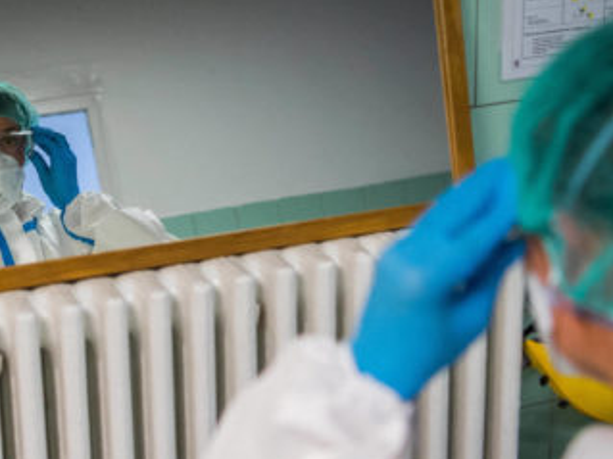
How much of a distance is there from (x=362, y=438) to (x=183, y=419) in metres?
0.75

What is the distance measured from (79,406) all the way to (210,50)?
55cm

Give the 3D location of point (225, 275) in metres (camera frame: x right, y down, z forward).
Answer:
(-0.11, 0.06, 1.34)

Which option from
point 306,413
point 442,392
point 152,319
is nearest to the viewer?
point 306,413

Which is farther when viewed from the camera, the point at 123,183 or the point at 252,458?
the point at 123,183

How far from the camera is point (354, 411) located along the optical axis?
0.74m

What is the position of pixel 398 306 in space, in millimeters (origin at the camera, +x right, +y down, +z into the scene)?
(70, 59, 755)

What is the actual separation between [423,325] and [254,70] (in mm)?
768

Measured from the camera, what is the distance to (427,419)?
1.52 m

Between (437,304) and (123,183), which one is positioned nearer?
(437,304)

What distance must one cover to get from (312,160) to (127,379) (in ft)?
1.45

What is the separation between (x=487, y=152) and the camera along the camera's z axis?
5.37ft

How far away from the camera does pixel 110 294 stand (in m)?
1.28

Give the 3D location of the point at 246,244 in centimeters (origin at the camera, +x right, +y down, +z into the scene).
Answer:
(-9, 2, 142)

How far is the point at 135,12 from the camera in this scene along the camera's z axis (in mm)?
1347

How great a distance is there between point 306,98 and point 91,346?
0.50 m

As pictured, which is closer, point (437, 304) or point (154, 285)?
point (437, 304)

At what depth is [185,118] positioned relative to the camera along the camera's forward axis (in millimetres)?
1395

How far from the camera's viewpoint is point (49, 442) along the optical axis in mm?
1378

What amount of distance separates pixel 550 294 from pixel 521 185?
100 mm

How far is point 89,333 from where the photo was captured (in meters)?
1.29

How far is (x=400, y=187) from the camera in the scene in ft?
5.01

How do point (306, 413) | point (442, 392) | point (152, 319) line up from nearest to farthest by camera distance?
point (306, 413), point (152, 319), point (442, 392)
